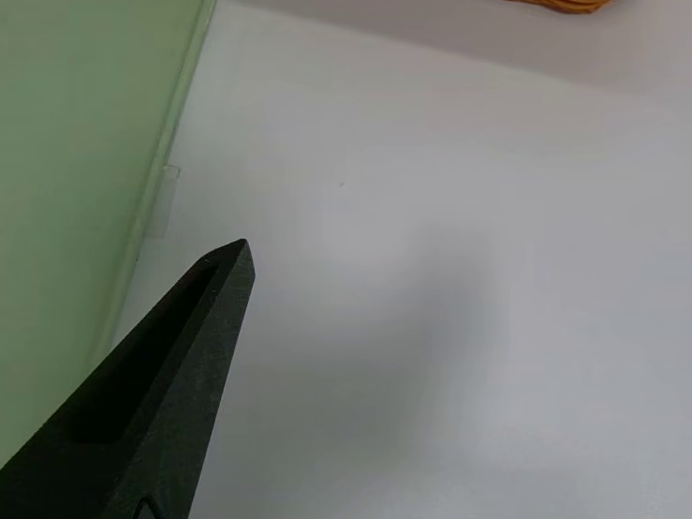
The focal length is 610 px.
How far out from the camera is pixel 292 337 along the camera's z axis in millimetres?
231

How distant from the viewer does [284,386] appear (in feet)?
0.73

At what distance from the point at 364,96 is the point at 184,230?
0.316ft

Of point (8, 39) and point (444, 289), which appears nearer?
point (444, 289)

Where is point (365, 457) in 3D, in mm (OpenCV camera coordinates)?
(7, 71, 217)

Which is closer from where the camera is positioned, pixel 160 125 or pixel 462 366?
pixel 462 366

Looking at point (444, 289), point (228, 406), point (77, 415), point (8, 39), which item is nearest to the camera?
point (77, 415)

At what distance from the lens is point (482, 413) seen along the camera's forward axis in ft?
0.74

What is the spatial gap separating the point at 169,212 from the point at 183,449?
6.58 inches

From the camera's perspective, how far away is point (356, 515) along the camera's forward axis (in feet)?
0.69

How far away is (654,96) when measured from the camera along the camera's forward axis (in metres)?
0.28

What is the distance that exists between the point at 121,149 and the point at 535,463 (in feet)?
0.65

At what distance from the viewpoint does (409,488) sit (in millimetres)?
214

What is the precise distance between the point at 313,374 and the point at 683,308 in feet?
0.53

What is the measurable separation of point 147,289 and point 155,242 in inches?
0.74

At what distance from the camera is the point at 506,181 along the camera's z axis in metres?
0.26

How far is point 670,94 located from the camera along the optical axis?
28.6 cm

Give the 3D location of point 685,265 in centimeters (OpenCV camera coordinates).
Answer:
(15.2, 0.2, 25.4)

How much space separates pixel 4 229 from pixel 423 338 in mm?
157

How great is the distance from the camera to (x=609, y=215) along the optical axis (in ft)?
0.85

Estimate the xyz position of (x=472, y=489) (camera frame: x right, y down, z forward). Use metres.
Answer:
(0.046, 0.084, 0.215)

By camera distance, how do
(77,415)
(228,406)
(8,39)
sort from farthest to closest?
(8,39), (228,406), (77,415)

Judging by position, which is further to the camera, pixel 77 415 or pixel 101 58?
pixel 101 58
